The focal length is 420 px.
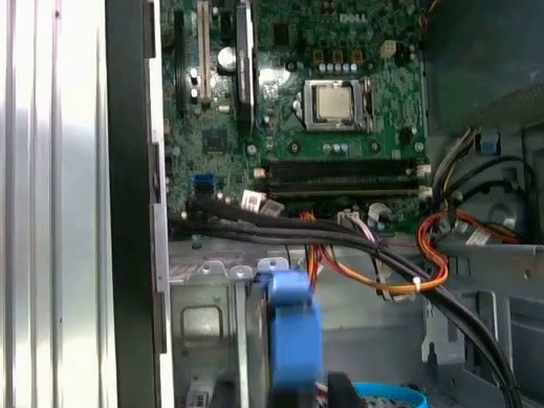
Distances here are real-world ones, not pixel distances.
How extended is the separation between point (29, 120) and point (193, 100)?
0.493 feet

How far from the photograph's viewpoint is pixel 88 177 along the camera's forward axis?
1.216 feet

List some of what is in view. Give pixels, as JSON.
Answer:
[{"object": "orange wires", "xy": [398, 288]}, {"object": "disk", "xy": [290, 328]}]

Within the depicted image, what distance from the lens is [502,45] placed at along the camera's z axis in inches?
11.87

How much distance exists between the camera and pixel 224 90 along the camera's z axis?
1.226 feet

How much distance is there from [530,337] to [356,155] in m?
0.20

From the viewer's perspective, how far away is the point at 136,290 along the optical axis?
0.655 feet

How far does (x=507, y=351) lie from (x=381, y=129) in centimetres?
21.1

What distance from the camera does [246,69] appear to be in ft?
1.00

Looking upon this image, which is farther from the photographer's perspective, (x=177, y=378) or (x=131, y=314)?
(x=177, y=378)

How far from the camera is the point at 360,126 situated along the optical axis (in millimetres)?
384

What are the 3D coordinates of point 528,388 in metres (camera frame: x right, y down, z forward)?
(0.169, 0.121, 0.269)

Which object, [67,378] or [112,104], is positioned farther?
[67,378]

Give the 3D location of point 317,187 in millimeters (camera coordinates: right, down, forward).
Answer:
(39, -14, 363)

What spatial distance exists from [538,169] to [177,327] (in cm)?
36.8

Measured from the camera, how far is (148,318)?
0.654ft

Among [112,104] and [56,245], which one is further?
[56,245]

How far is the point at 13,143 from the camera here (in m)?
0.36
